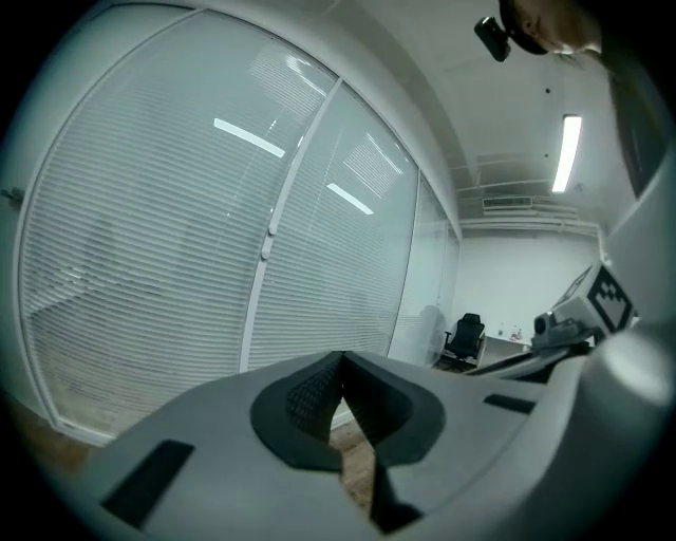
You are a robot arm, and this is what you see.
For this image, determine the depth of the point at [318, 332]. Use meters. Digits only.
0.793
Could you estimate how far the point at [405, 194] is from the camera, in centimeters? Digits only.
122.7
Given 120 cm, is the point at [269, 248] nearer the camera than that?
yes
